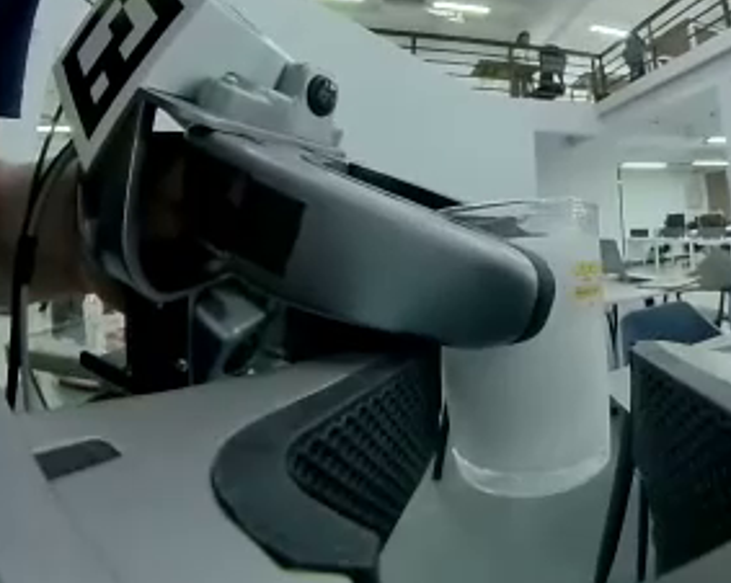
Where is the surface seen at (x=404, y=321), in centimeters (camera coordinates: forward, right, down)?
(8.2, 0.8, 0.6)

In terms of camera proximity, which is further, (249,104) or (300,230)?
(249,104)

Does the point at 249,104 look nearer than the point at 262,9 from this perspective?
Yes

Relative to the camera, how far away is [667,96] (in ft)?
9.926

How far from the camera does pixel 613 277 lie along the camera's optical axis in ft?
6.207

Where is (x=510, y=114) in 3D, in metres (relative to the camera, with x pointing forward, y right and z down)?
(3.223, 1.289, -1.624)

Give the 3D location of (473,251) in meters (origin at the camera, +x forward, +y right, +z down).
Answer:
(0.075, 0.021, -0.007)

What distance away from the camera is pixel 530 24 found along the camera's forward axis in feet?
18.290

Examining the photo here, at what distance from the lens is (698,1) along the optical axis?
218.2 centimetres

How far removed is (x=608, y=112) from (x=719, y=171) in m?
2.845

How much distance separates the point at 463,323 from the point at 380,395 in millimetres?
29

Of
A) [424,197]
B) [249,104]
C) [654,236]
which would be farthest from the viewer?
[654,236]

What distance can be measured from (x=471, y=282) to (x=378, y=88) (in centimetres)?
308.7

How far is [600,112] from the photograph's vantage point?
167.86 inches

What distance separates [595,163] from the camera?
4.942 metres

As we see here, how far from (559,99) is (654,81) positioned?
1.587m

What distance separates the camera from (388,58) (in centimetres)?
282.7

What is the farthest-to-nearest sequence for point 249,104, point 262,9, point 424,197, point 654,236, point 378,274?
point 654,236, point 262,9, point 424,197, point 249,104, point 378,274

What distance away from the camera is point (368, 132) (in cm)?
272.0

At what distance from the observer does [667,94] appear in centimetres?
299.7

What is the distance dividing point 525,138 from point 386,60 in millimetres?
1525

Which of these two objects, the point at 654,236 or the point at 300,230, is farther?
the point at 654,236

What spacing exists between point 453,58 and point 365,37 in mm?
2262
